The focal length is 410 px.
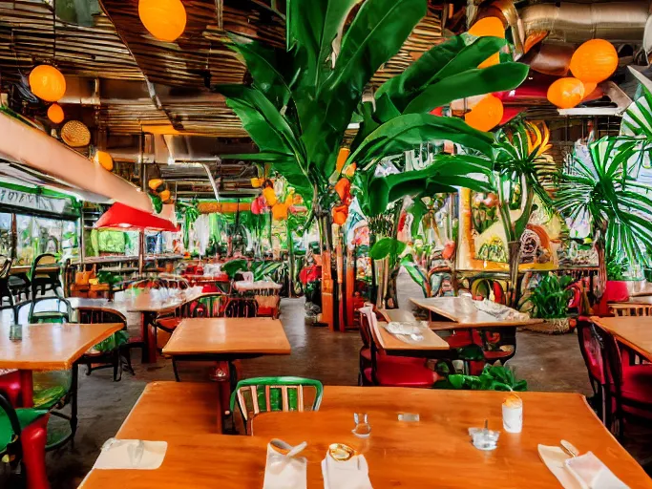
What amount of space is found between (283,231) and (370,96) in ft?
38.3

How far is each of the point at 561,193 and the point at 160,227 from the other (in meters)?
6.52

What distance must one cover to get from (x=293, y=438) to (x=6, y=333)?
2633 millimetres

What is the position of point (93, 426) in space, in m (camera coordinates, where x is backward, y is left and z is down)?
(-3.11, 1.79, 1.39)

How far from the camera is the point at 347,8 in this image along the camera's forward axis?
49.0 inches

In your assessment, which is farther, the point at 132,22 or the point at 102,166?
the point at 102,166

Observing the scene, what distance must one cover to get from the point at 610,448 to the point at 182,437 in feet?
4.76

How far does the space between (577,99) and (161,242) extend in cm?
1689

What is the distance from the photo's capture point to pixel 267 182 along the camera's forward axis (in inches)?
312

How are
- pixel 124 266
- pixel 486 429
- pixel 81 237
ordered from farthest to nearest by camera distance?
pixel 124 266 → pixel 81 237 → pixel 486 429

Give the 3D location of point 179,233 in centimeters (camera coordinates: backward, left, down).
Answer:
(-1776, 639, -48)

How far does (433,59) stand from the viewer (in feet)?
4.59

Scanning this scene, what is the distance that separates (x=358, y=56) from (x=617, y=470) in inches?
59.0

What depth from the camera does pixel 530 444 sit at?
55.3 inches

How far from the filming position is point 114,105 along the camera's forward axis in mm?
4960

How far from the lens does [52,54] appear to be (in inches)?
141

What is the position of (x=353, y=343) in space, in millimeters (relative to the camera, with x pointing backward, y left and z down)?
(-5913, -397, 1427)

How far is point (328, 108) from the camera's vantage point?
1393 mm

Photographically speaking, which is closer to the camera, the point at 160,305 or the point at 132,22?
the point at 132,22

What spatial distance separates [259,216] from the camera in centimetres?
1640

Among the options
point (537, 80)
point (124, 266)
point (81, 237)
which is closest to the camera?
point (537, 80)

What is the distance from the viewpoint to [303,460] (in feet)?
3.97

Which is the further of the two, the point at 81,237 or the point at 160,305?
the point at 81,237
